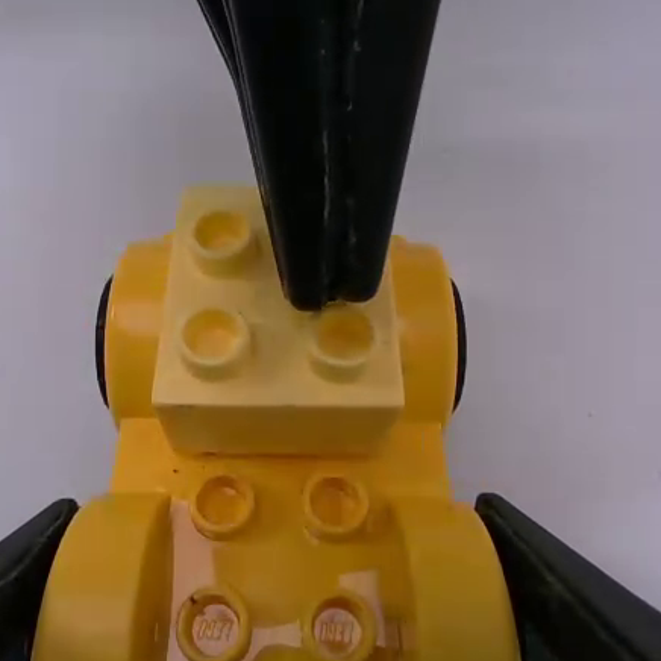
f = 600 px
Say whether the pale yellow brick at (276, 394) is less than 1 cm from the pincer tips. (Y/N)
N
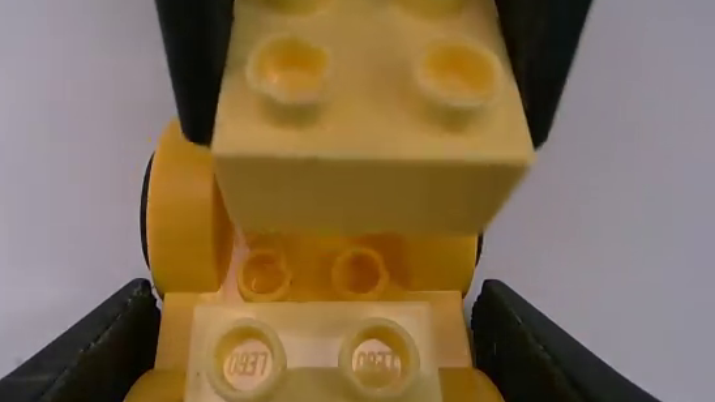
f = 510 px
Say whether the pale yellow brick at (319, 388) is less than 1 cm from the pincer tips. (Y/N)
N
